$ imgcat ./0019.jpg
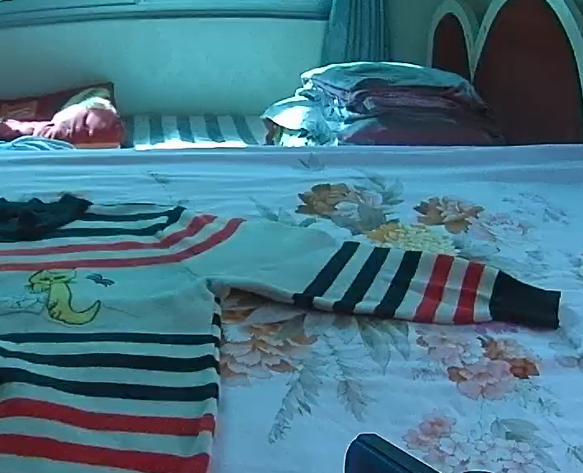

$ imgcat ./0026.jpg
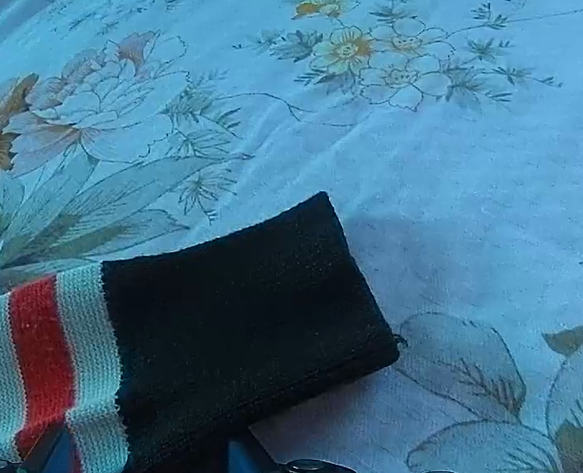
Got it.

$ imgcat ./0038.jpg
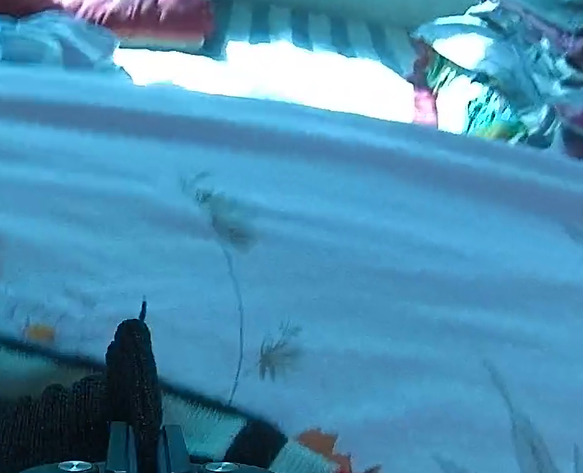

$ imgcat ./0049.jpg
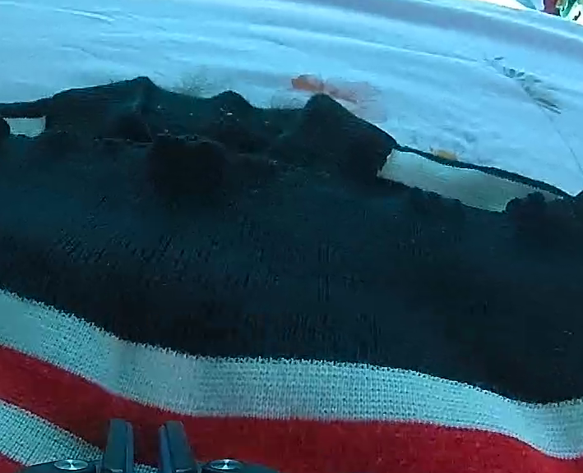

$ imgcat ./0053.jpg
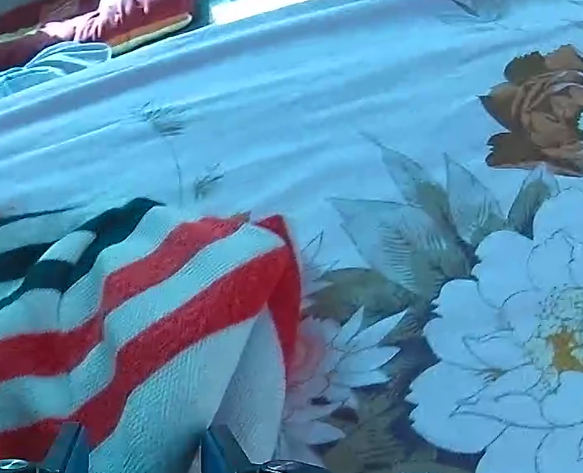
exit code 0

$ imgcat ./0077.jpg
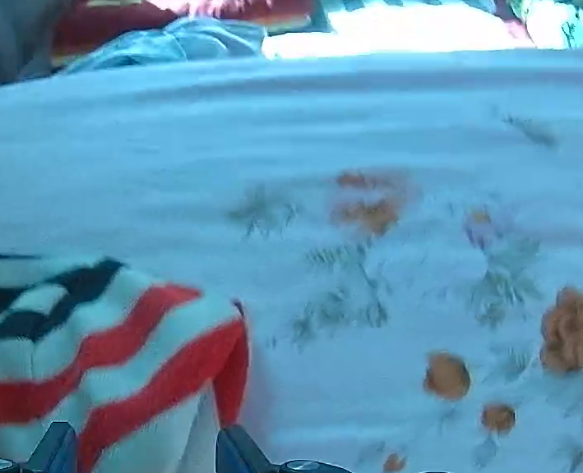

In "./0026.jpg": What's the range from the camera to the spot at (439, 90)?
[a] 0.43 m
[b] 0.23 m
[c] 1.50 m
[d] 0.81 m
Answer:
b
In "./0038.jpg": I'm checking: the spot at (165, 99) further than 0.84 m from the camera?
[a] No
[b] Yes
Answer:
a
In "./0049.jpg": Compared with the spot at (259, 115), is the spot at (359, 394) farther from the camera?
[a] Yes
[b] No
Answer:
b
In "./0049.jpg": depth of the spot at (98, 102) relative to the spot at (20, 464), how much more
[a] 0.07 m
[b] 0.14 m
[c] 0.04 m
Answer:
b
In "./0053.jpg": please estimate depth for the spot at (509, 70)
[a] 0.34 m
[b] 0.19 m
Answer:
a
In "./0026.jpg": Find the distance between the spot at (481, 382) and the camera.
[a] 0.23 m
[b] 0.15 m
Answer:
b
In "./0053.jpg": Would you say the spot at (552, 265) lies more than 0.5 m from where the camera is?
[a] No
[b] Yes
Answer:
a
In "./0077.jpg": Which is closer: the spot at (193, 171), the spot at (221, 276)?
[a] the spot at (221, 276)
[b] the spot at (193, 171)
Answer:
a
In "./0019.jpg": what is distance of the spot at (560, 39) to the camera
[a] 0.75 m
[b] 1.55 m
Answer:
b
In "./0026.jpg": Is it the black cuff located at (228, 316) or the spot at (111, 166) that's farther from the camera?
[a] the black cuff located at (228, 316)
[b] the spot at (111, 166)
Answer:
b
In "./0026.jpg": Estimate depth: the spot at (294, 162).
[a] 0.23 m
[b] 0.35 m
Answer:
a
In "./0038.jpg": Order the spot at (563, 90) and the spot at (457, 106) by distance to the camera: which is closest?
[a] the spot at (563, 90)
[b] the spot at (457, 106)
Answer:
a
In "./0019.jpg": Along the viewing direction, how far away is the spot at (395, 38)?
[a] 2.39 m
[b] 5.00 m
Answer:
a
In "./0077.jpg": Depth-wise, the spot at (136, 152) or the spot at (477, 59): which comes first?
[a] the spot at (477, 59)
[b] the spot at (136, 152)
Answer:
b
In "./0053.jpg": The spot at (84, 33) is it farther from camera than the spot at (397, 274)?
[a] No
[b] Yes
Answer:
b
